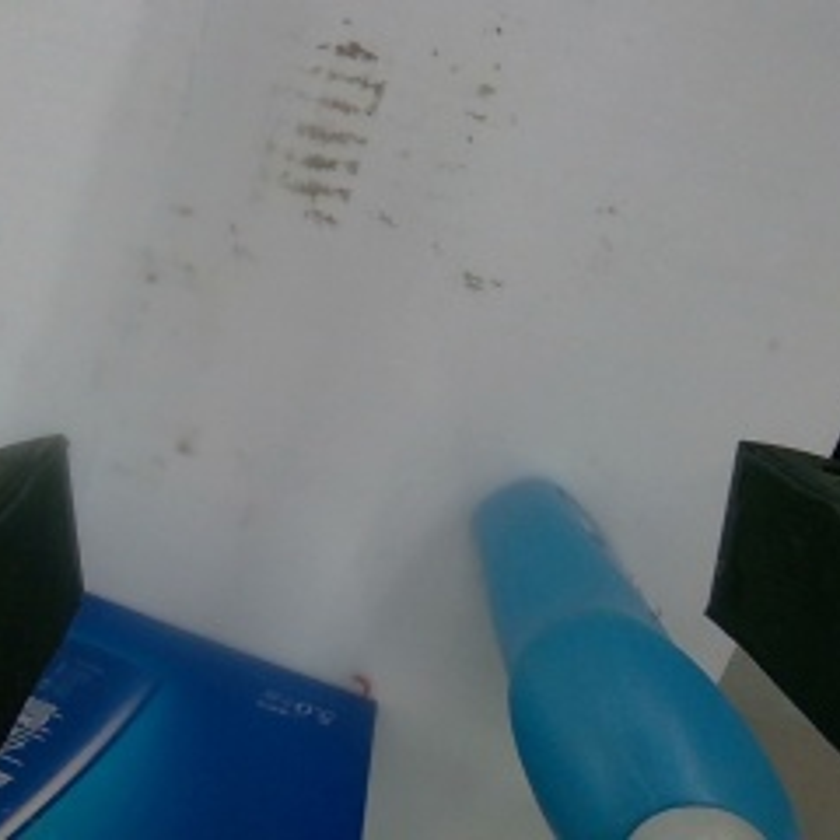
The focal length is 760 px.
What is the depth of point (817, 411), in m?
0.308
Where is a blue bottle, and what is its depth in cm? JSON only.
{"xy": [642, 750], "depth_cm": 16.9}
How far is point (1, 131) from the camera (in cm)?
32.7
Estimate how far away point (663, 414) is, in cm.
31.5
